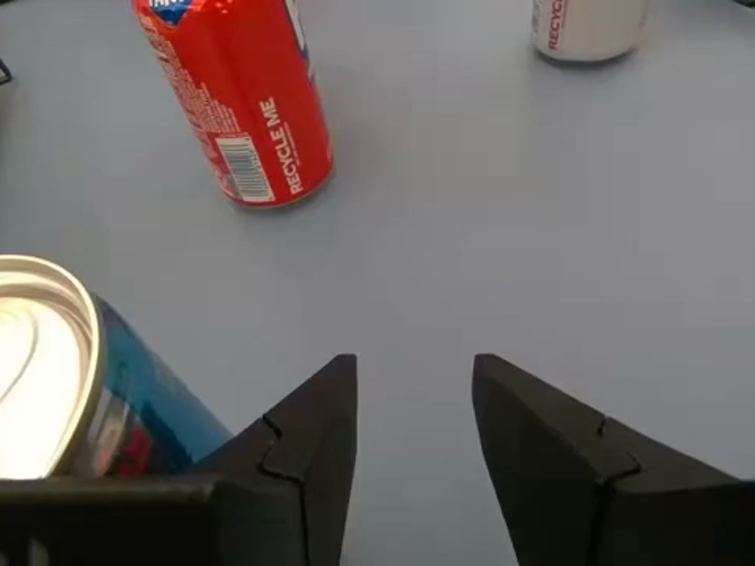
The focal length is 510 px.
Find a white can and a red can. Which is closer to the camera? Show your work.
White can: at (587, 30), depth ≈ 28.4 cm
Red can: at (227, 41), depth ≈ 19.6 cm
Comparison: 19.6 < 28.4
Answer: red can
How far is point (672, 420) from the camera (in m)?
0.17
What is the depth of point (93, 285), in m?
0.26
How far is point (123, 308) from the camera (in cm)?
24.5
